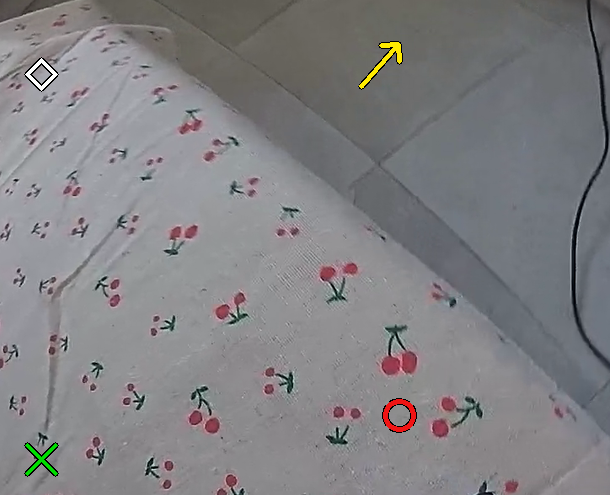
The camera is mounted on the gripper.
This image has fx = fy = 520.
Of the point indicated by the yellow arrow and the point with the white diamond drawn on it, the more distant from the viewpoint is the point indicated by the yellow arrow.
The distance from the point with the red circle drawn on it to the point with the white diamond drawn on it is 34.3 centimetres.
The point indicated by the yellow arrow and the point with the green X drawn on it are 56.1 centimetres apart.
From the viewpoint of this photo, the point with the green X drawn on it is 20.3 centimetres away.
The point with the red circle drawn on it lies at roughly 16.3 centimetres from the camera.
